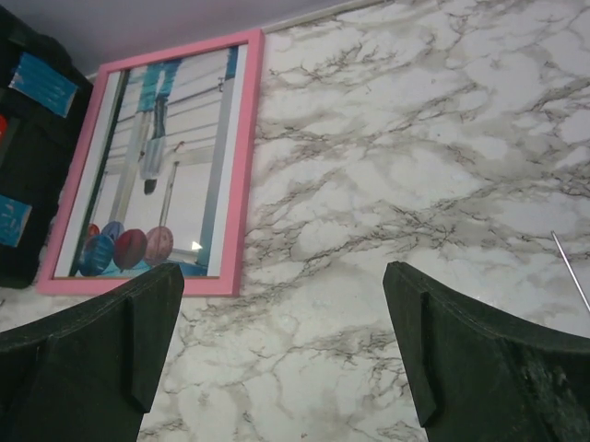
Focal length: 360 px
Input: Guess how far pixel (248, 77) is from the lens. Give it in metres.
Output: 0.582 m
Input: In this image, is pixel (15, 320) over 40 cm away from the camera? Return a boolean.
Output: True
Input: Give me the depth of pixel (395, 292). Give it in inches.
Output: 5.4 in
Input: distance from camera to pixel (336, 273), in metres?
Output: 0.440 m
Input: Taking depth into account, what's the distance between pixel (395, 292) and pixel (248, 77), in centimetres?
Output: 52.8 cm
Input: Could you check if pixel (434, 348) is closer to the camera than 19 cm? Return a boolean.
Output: True
